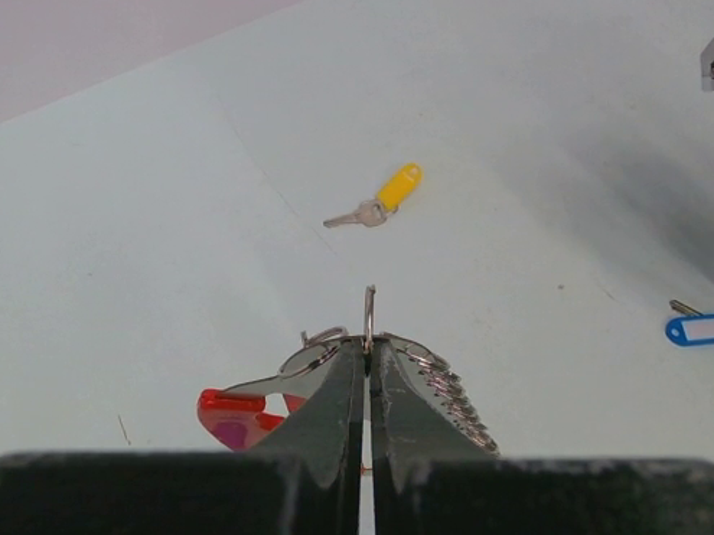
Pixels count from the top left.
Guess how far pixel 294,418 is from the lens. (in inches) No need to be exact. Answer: 4
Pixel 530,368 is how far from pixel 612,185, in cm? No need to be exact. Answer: 19
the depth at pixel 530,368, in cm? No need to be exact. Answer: 39
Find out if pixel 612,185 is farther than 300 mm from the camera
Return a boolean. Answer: true
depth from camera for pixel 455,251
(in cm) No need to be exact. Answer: 45
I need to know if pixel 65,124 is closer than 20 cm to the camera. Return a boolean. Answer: false
